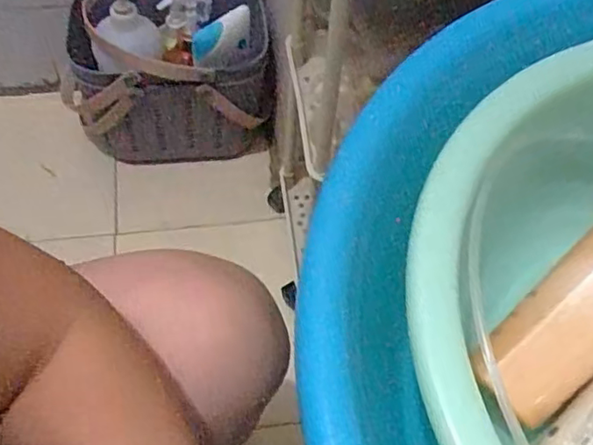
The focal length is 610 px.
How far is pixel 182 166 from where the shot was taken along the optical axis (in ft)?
3.122

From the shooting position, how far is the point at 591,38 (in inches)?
14.61

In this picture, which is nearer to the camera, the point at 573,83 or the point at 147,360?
the point at 147,360

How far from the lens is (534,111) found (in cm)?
36.0

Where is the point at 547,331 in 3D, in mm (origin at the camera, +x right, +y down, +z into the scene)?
(135, 59, 335)

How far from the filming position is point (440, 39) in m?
0.340

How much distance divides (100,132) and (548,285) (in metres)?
0.731

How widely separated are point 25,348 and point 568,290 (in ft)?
0.929

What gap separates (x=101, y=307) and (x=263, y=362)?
11.0 cm

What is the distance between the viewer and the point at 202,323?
0.363m

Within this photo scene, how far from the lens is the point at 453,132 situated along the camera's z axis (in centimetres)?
33.8

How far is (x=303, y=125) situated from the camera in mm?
672

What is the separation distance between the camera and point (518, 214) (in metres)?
0.391

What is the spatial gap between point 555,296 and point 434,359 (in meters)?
0.107

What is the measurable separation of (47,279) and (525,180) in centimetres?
28.2

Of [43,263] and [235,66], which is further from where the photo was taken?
[235,66]

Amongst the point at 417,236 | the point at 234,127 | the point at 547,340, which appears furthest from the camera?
the point at 234,127

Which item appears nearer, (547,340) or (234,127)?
(547,340)

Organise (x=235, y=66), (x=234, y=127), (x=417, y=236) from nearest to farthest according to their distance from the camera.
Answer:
1. (x=417, y=236)
2. (x=235, y=66)
3. (x=234, y=127)

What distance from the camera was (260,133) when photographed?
925mm

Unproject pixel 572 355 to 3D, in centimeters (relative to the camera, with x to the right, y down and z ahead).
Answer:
(14.9, 7.2, 33.7)

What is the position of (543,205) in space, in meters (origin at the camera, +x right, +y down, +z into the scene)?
(0.160, -0.011, 0.404)

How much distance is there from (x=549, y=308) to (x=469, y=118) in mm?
113
